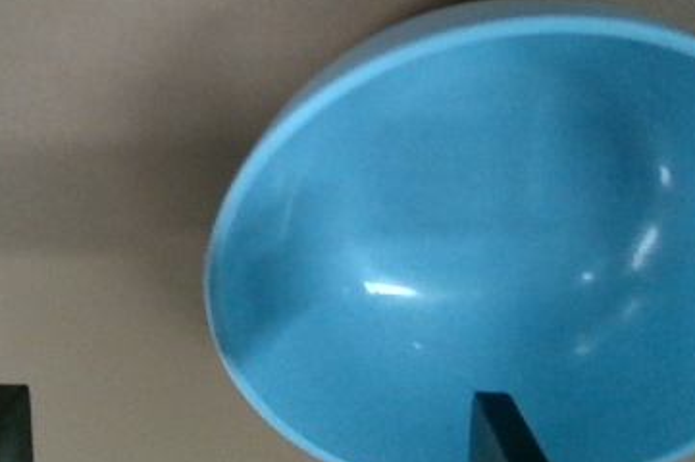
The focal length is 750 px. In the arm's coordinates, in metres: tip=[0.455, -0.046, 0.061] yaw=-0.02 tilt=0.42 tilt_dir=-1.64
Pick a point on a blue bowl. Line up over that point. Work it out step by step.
Blue bowl: pixel (559, 206)
Spot straight below the gripper: (256, 373)
Error right in the picture ≈ 0.082 m
Error up in the picture ≈ 0.020 m
Picture right, in the arm's axes = (cos(yaw), sin(yaw)) = (cos(-0.02), sin(-0.02)) = (1.000, -0.020)
Picture up, in the arm's axes = (-sin(yaw), cos(yaw)) = (0.020, 1.000)
Move = error right × picture right + error up × picture up = 0.082 × (1.000, -0.020) + 0.020 × (0.020, 1.000) = (0.082, 0.018) m
Target = tip + move = (0.455, -0.046) + (0.082, 0.018) = (0.537, -0.028) m
Distance to move = √(0.082² + 0.018²) = 0.084 m
Lined up before the move (within 0.02 m)? 0.084 ≥ 0.02, so no
